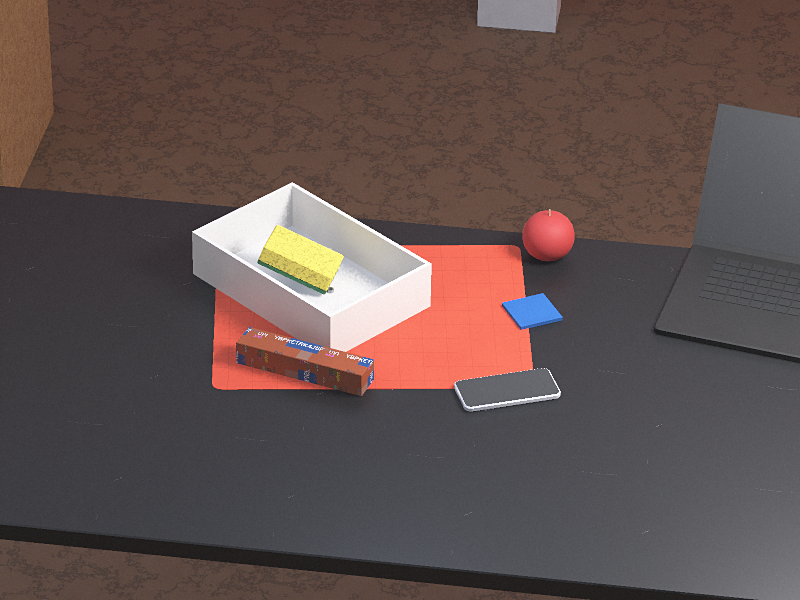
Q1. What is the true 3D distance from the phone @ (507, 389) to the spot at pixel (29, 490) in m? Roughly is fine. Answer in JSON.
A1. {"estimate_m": 0.7}

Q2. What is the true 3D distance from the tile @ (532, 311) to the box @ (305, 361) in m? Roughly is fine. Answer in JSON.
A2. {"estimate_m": 0.4}

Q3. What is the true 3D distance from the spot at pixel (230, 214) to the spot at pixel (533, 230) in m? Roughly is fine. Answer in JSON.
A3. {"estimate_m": 0.5}

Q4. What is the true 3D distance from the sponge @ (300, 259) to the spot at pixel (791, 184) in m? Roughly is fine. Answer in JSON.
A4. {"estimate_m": 0.7}

